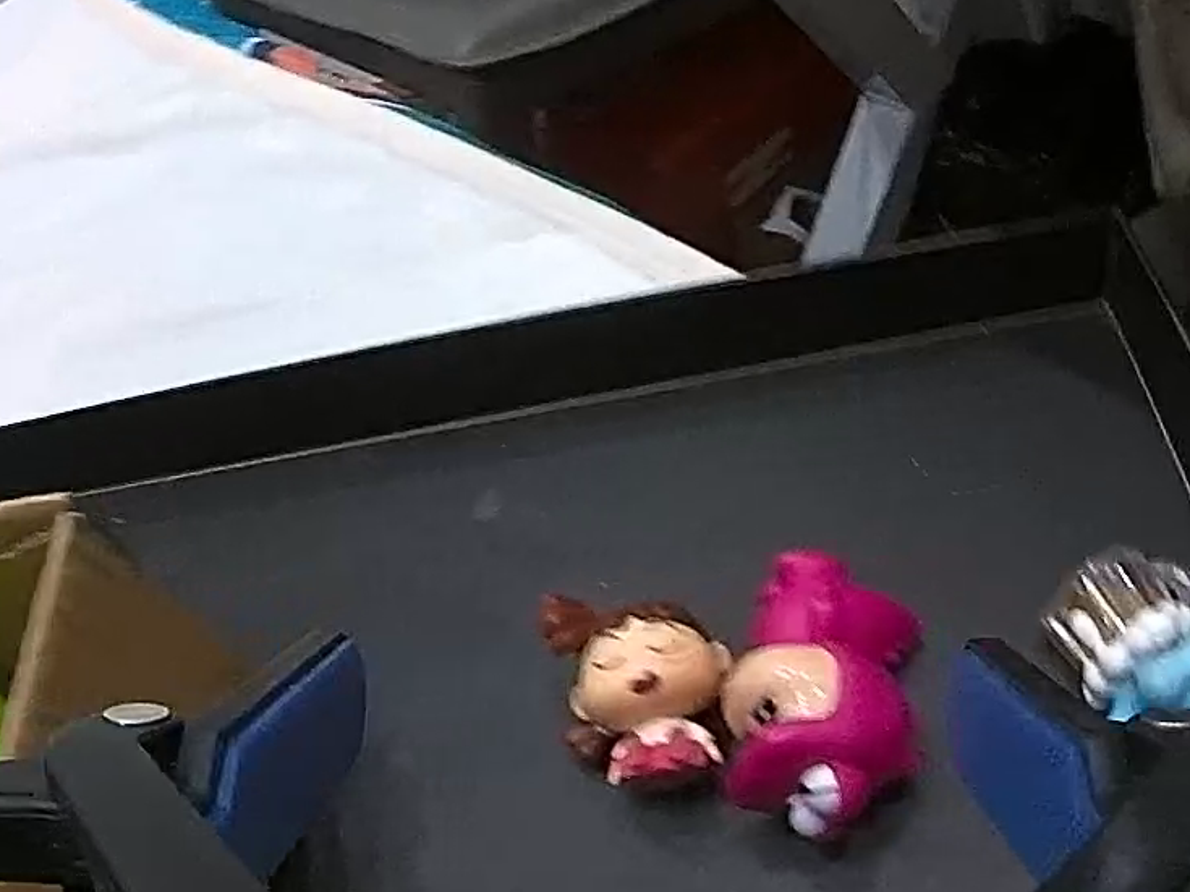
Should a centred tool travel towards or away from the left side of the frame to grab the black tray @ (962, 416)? away from
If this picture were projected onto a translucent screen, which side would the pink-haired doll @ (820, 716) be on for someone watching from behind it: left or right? left
